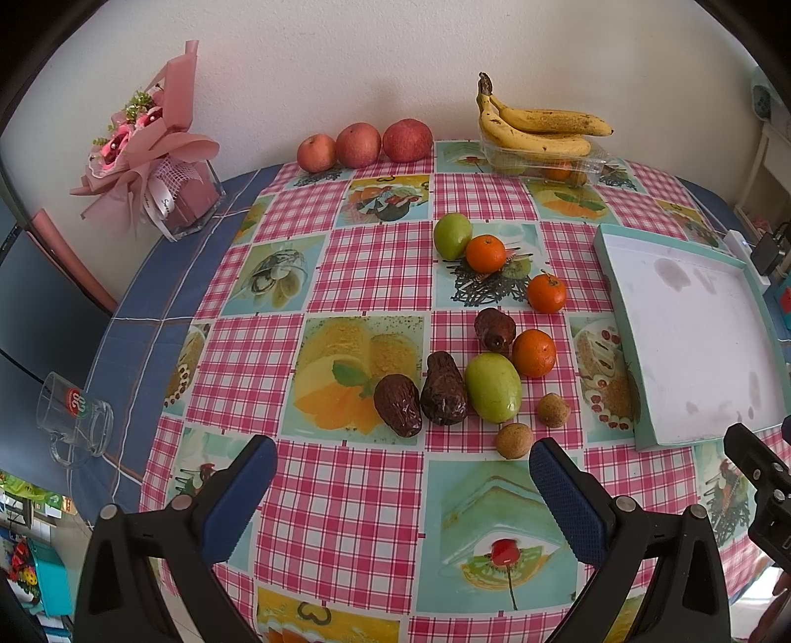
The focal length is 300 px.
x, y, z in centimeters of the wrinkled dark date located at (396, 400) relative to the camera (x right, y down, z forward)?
(-0.3, 3.5, 20.1)

